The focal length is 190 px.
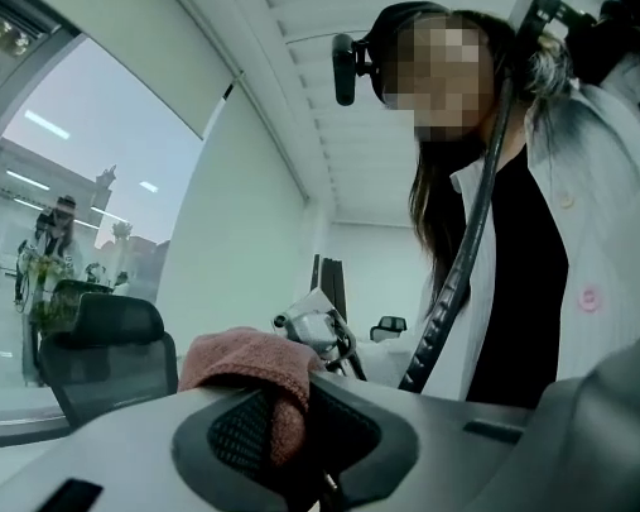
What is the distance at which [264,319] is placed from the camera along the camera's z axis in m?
1.617

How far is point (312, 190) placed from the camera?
8.141 feet

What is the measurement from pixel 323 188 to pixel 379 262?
1444 millimetres

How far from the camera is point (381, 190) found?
2.755 meters

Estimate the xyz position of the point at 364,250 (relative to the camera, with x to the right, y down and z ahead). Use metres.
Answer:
(0.729, -0.088, 3.177)

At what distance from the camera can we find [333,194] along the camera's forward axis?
9.852 ft

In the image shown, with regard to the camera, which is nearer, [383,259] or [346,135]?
[346,135]

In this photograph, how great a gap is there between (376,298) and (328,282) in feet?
3.314

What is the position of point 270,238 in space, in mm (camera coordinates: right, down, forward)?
(-440, -166, 1685)

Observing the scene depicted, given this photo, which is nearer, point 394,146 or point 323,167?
point 394,146

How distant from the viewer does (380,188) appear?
2.732m

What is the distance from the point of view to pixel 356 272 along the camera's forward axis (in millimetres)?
3063

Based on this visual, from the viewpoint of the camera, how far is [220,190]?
3.427 ft

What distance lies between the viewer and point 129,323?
0.441m

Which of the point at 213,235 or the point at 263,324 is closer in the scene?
the point at 213,235

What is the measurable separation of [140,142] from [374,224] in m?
3.231

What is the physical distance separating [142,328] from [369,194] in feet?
9.933
